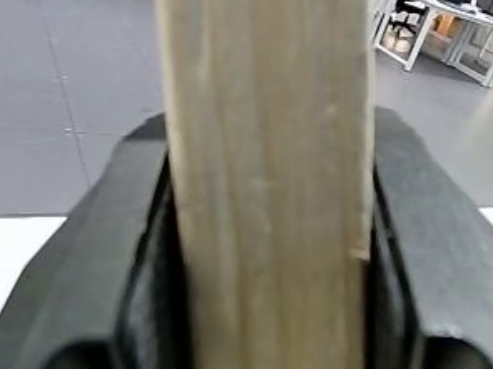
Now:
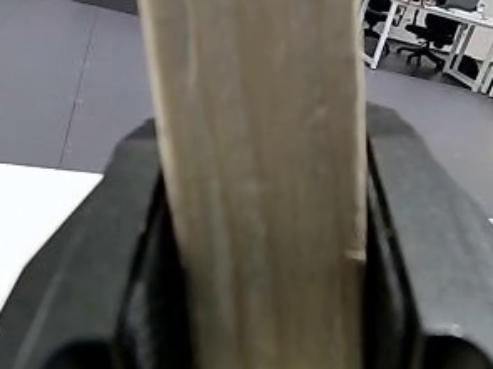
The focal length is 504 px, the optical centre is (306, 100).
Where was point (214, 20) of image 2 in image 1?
moved
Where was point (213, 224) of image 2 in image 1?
moved
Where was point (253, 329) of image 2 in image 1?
moved
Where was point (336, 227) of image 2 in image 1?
moved
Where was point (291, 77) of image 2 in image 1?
moved
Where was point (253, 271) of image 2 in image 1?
moved
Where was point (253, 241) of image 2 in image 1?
moved
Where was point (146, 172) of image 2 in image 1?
on the gripper
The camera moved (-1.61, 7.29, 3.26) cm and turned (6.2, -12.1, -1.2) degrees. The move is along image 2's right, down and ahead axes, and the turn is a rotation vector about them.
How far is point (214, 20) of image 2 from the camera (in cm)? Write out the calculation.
Match in image 1: it moved, so can't triangulate
Depth by eye: about 5.9 cm
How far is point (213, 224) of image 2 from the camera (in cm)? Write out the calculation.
Match in image 1: it moved, so can't triangulate
Depth by eye: about 6.3 cm
